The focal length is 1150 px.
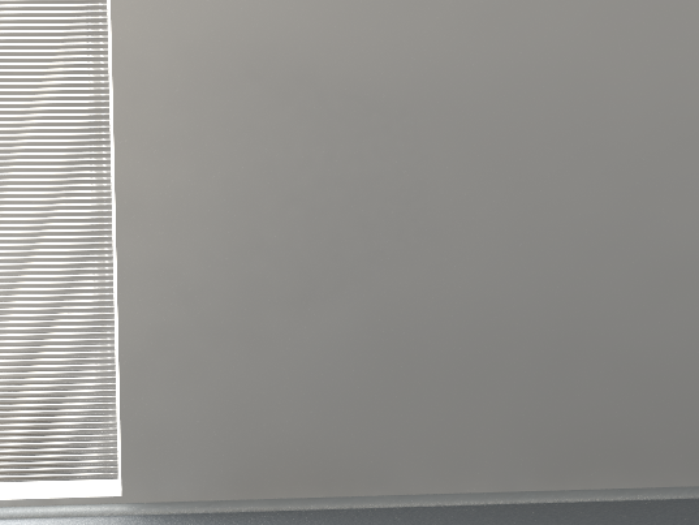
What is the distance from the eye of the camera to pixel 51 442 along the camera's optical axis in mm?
3666

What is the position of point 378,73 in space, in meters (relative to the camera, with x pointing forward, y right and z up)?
(3.53, 0.09, 0.58)

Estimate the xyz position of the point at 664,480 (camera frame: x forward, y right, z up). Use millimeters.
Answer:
(3582, 982, -677)

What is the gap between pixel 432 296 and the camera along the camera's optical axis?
356cm

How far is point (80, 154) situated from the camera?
3.63 m

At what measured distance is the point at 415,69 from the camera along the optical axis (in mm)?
3531

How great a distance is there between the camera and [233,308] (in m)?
3.57

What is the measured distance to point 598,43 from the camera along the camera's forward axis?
11.5 ft

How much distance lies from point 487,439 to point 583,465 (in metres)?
0.31

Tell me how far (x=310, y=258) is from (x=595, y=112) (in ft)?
3.25

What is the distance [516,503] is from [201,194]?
4.44ft

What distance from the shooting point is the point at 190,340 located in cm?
358

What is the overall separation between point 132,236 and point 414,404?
101 cm

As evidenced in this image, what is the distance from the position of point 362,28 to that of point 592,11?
0.72 m

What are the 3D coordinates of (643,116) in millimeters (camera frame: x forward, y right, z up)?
(3530, 913, 452)

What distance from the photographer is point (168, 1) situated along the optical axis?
3.53 metres

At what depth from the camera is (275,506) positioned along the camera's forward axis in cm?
357

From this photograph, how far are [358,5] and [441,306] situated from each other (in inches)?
37.8
